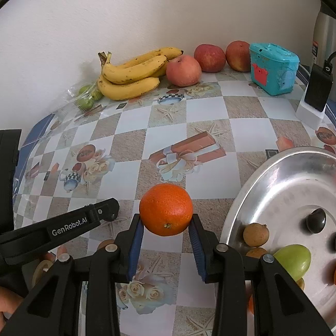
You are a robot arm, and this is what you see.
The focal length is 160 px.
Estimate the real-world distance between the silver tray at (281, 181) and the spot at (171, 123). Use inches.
7.2
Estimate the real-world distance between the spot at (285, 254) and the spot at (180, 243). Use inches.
4.3
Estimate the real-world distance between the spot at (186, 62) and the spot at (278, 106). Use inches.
7.3
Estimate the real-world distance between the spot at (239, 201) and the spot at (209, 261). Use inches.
3.1
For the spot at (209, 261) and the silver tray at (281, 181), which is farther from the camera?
silver tray at (281, 181)
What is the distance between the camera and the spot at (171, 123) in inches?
9.8
